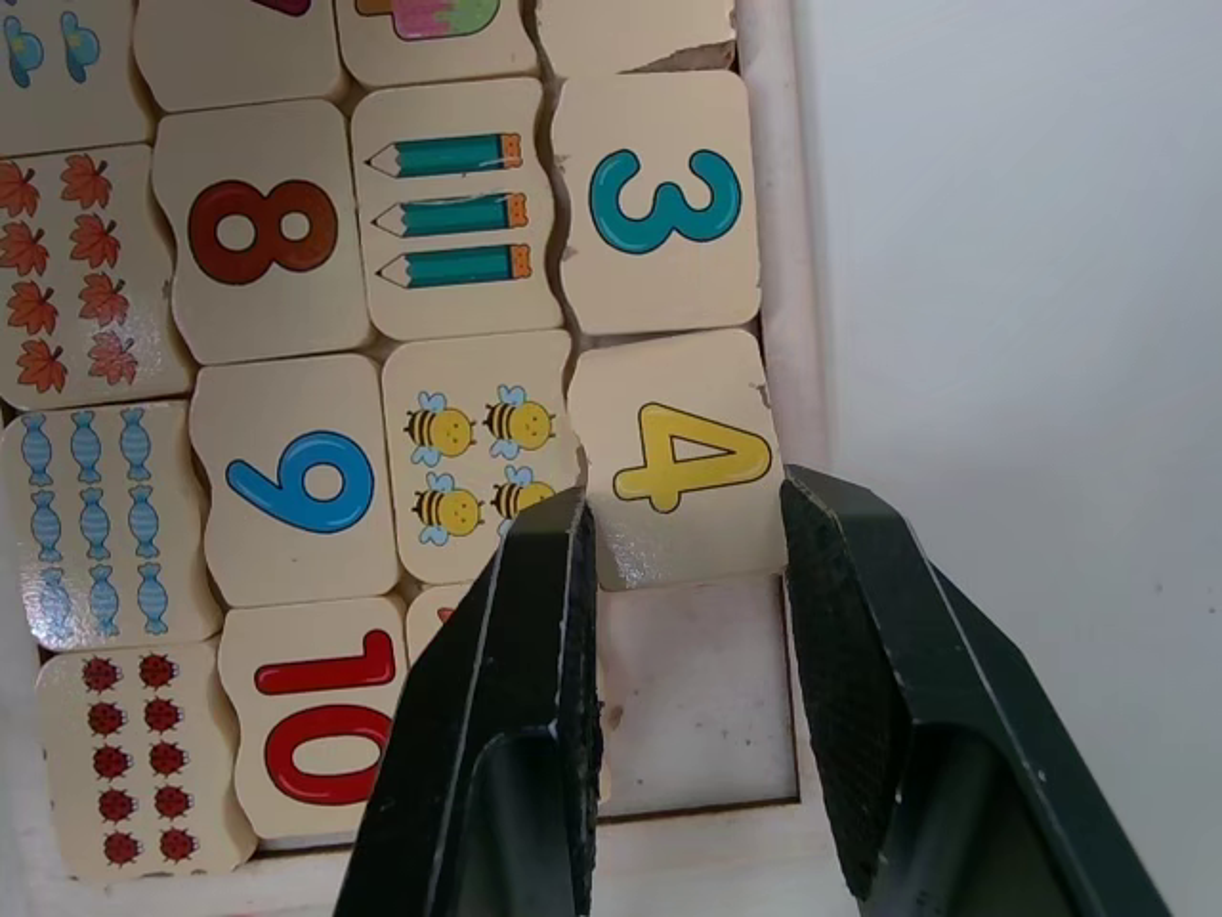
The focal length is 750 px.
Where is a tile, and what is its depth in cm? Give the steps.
Pixel: (451, 180)
Endpoints: (445, 87), (466, 335)
Size in pixels = √((466 − 445)² + (335 − 87)²) = 249 px
True size ≈ 3.4 cm
Distance = focal length × true size / size in pixels = 750 × 3.4 / 249 = 10.2 cm
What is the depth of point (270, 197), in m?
0.10
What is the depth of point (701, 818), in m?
0.11
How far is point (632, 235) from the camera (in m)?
0.10
